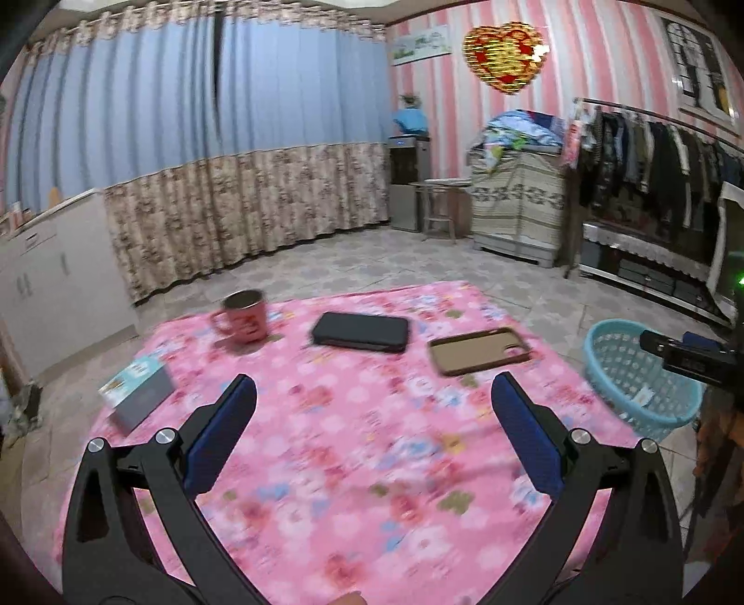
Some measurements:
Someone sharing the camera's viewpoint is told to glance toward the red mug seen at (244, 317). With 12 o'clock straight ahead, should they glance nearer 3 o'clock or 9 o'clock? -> 9 o'clock
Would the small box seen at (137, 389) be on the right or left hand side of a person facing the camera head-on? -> Right
